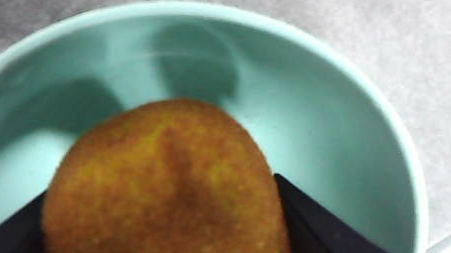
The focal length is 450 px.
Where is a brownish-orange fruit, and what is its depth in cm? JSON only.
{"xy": [163, 219], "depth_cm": 7.9}
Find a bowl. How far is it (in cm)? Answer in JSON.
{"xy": [325, 127], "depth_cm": 11.7}
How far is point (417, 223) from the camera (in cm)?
11.2
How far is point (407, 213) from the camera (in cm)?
11.0
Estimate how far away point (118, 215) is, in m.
0.080
